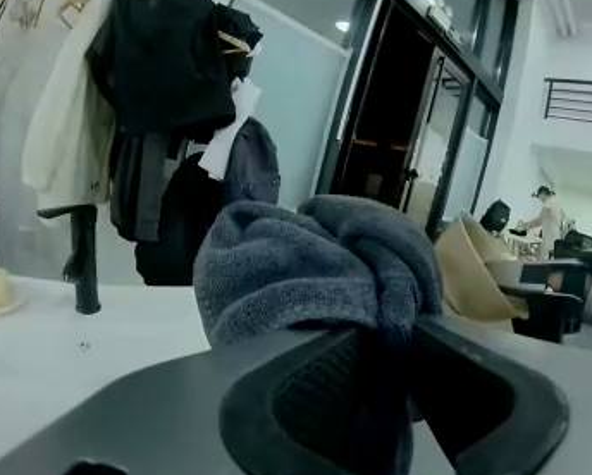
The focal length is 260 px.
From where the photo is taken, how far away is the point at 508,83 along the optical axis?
7.658 feet

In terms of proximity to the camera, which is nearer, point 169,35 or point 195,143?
point 169,35

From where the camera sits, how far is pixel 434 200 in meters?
2.554

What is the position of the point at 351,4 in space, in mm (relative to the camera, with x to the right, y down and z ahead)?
(292, -1710, 1440)

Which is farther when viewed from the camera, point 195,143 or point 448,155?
point 448,155

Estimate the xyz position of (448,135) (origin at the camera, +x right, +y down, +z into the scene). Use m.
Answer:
(1.574, -1.077, 2.276)

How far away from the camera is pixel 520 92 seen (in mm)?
2219

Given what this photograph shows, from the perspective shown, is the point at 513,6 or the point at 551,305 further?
the point at 513,6

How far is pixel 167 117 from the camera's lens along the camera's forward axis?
666 mm

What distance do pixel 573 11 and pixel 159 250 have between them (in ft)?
19.903

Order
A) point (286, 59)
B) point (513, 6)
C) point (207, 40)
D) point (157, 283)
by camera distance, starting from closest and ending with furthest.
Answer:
point (207, 40) < point (157, 283) < point (286, 59) < point (513, 6)

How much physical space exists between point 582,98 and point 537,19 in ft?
4.962

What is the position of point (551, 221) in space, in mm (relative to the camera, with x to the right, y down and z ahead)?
(3032, -70, 2169)

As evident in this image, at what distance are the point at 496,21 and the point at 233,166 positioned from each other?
406.9 cm

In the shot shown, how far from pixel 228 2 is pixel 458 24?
8.747ft

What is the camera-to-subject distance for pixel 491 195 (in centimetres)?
271.3

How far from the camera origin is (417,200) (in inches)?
93.23

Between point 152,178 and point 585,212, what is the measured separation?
6422 millimetres

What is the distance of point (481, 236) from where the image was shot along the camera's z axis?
8.80 inches

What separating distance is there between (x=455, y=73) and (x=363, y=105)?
1316 mm

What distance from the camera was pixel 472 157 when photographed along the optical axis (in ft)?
8.617

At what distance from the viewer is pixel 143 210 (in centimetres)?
80.5

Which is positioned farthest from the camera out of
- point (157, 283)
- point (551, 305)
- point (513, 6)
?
point (513, 6)
